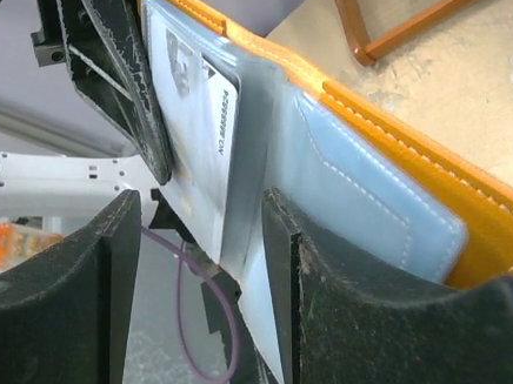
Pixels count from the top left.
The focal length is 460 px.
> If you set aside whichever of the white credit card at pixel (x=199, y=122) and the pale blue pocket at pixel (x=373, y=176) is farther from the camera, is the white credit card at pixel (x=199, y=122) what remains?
No.
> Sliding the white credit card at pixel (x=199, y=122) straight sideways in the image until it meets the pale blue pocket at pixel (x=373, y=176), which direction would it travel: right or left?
Right.
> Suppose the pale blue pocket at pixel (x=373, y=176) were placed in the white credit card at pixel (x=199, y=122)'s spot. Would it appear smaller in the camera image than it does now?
Yes.
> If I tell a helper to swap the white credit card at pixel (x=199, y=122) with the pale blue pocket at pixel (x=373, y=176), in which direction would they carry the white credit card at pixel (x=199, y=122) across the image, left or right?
Right.
